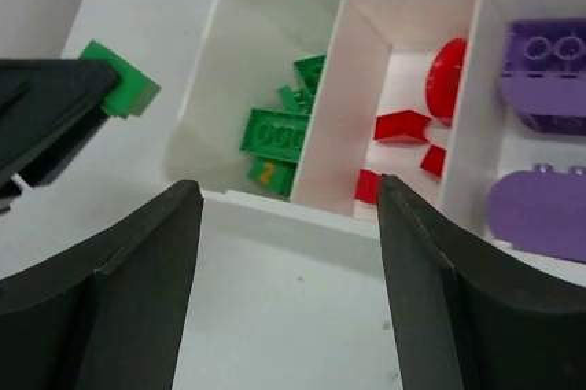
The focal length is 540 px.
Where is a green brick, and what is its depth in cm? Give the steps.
Position in the image: (275, 132)
Endpoints: (268, 157), (280, 111)
Span in pixels = sqrt((280 - 268)^2 + (157 - 111)^2) = 48 px
Actual span ≈ 3.2 cm
Depth = focal length * actual span / span in pixels = 540 * 3.2 / 48 = 36.0 cm
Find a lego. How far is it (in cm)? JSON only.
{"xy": [404, 128], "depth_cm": 31.7}
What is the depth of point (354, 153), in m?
0.338
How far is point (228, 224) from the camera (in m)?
0.413
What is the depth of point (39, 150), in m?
0.234
